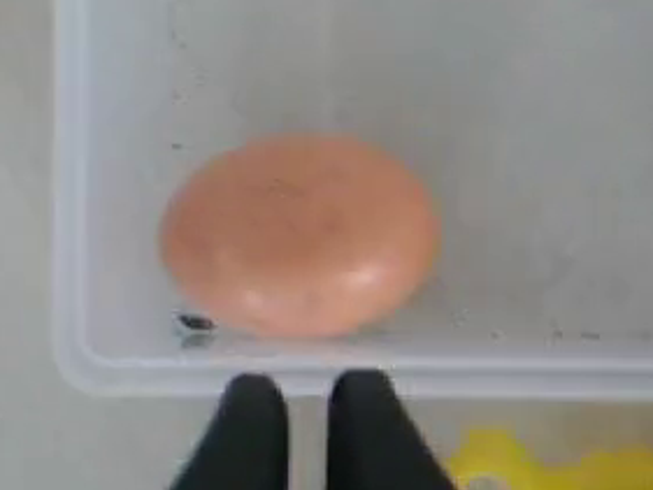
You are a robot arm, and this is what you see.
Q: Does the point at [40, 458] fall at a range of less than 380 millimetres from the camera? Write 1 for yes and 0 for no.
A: 1
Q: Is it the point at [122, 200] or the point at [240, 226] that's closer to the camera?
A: The point at [240, 226]
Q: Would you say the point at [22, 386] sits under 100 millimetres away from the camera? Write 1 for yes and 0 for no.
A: 0
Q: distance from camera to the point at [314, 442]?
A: Roughly 265 millimetres
